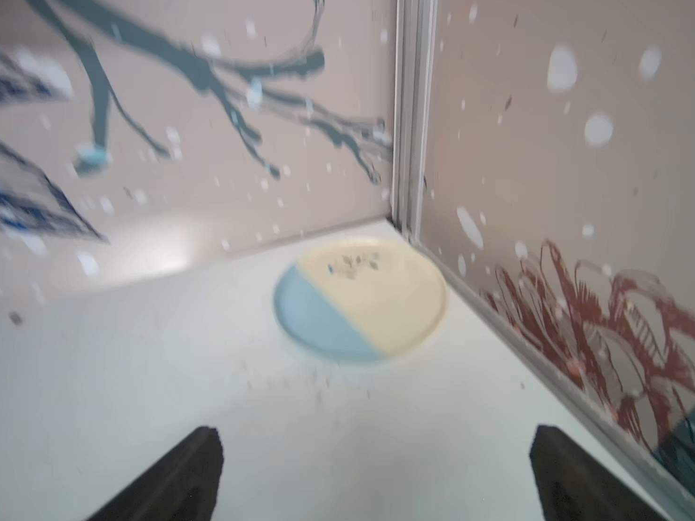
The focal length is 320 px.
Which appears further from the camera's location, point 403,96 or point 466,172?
point 403,96

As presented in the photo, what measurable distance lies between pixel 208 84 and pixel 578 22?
0.406 meters

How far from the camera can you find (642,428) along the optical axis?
0.269 m

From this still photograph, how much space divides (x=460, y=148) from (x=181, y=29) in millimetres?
362

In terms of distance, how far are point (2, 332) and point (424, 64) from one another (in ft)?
1.807

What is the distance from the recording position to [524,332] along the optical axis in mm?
381

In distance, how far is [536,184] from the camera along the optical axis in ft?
1.070

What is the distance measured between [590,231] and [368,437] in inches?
10.47

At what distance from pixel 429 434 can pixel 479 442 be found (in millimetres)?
40

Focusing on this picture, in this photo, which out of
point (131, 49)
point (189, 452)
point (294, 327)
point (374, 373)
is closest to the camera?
point (189, 452)

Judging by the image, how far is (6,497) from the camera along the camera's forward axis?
22.7 centimetres

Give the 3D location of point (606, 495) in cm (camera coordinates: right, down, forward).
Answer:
(5.6, 4.7, 6.3)

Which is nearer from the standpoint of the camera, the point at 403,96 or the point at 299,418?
the point at 299,418

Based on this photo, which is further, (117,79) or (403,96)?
(403,96)

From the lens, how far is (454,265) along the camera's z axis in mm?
488

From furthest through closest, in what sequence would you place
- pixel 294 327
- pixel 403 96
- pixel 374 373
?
1. pixel 403 96
2. pixel 294 327
3. pixel 374 373

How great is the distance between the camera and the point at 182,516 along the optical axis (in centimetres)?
8.3

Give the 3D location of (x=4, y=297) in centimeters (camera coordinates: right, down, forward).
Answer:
(-36.9, 3.8, 37.8)

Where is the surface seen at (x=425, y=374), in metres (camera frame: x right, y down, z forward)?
(0.074, 0.100, 0.289)

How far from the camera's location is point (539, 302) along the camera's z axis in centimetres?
35.3

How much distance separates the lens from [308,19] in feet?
1.363

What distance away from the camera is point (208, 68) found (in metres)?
0.412

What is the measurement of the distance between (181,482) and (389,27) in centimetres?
52.6
